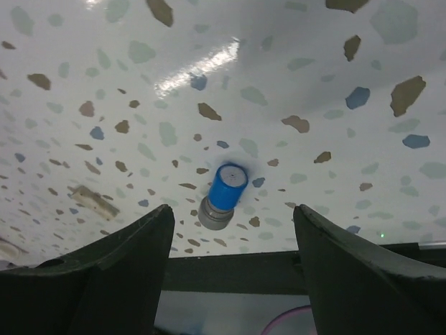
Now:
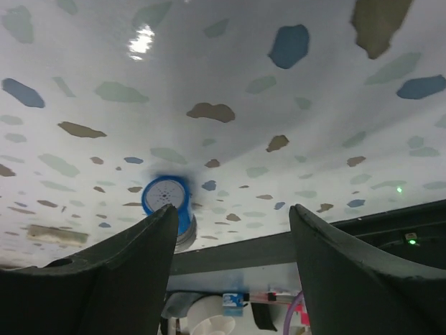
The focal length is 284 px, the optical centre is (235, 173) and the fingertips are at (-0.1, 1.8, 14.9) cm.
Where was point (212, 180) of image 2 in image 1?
[263, 178]
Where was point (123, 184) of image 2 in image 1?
[197, 163]
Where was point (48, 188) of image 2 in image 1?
[137, 151]
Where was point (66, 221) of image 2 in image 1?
[115, 190]
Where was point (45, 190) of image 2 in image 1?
[133, 152]
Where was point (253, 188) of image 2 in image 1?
[287, 193]
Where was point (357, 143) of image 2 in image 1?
[370, 171]
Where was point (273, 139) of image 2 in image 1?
[322, 154]
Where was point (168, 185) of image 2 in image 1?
[236, 170]
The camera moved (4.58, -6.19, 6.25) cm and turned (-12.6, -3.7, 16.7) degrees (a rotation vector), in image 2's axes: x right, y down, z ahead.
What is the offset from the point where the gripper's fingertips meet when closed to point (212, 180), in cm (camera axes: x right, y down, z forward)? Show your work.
In image 1: (263, 178)
Lens distortion: small
With the camera's turn undone = (263, 178) rotated by (12.6, 3.7, -16.7) degrees = (273, 104)
Disparity in y = 104 - 180 = -76 px
Pixels from centre = 104 - 173 = -69 px
Depth = (focal length · move down - pixels from centre · move ahead) / disparity = (284 · (-6.19) - (-69) · 6.25) / (-76) = (-1757.96 - (-431.25)) / (-76) = -1326.71 / (-76) = 17.5 cm
Right of the camera = (x - centre x) · depth / focal length = (212 - 235) · 17.5 / 284 = -1.4 cm
Down from the camera = (y - centre y) · depth / focal length = (180 - 173) · 17.5 / 284 = 0.4 cm
Offset = (right, down, depth) - fingertips = (-1.4, 0.4, 17.5) - (-0.1, 1.8, 14.9) = (-1.3, -1.4, 2.6) cm
Between the fingers? no
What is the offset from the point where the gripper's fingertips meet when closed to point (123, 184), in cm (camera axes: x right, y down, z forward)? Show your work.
In image 1: (197, 163)
Lens distortion: small
With the camera's turn undone = (197, 163) rotated by (12.6, 3.7, -16.7) degrees = (204, 109)
Disparity in x = 204 - 123 = 81 px
Pixels from centre = 204 - 235 = -31 px
Depth = (focal length · move right - pixels from centre · move ahead) / disparity = (284 · 4.58 - (-31) · 6.25) / 81 = (1300.72 - (-193.75)) / 81 = 1494.47 / 81 = 18.5 cm
Right of the camera = (x - centre x) · depth / focal length = (123 - 235) · 18.5 / 284 = -7.3 cm
Down from the camera = (y - centre y) · depth / focal length = (184 - 173) · 18.5 / 284 = 0.7 cm
Offset = (right, down, depth) - fingertips = (-7.3, 0.7, 18.5) - (-0.1, 1.8, 14.9) = (-7.2, -1.1, 3.6) cm
Between the fingers? no
